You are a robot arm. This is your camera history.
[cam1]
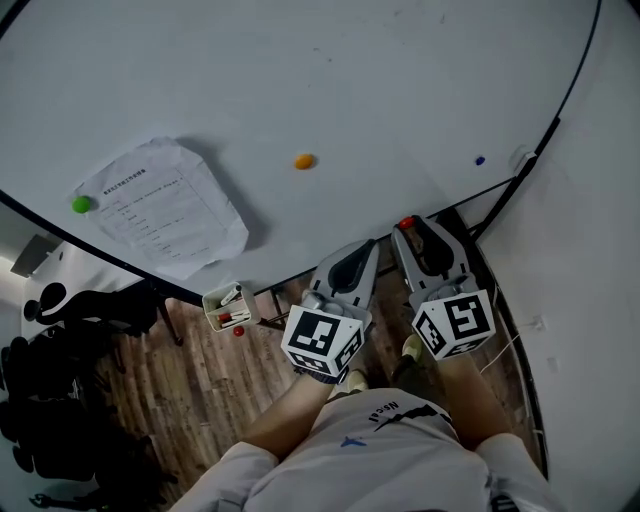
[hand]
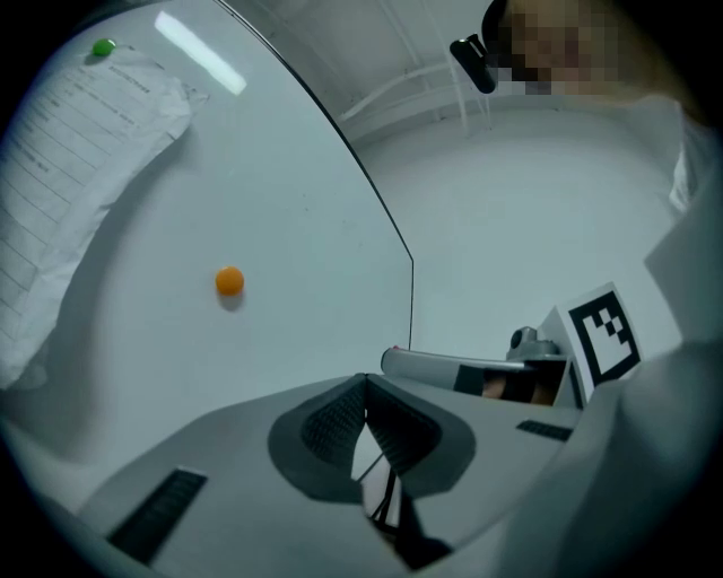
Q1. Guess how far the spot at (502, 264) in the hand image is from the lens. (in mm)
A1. 720 millimeters

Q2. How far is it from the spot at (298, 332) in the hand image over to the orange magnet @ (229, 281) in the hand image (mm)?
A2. 117 millimeters

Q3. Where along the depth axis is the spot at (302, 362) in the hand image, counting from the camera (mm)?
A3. 226 millimeters

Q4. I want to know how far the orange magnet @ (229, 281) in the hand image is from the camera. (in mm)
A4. 140 millimeters

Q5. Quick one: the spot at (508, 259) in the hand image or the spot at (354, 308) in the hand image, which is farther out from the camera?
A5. the spot at (508, 259) in the hand image

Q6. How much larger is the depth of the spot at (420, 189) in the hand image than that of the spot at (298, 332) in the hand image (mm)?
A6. 906 millimeters

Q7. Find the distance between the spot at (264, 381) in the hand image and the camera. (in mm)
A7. 172 millimeters

